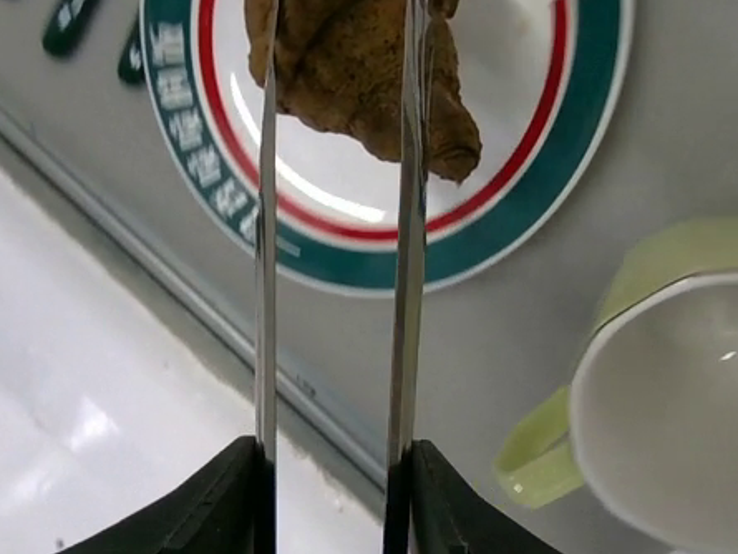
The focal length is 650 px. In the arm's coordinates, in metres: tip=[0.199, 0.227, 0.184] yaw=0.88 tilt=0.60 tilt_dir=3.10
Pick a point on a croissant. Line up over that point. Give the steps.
Croissant: pixel (339, 40)
Where the gripper would land: (489, 276)
Error right in the image ≈ -0.032 m
Error up in the image ≈ 0.089 m
Image right, in the arm's axes = (cos(yaw), sin(yaw)) = (cos(0.88), sin(0.88)) = (0.637, 0.771)
Image up, in the arm's axes = (-sin(yaw), cos(yaw)) = (-0.771, 0.637)
Move = error right * image right + error up * image up = -0.032 * (0.637, 0.771) + 0.089 * (-0.771, 0.637) = (-0.089, 0.032) m
Target = tip + move = (0.199, 0.227) + (-0.089, 0.032) = (0.110, 0.259) m
Length of the move = sqrt((-0.089)^2 + 0.032^2) = 0.095 m
Lined up before the move (within 0.02 m)? 0.095 >= 0.02, so no
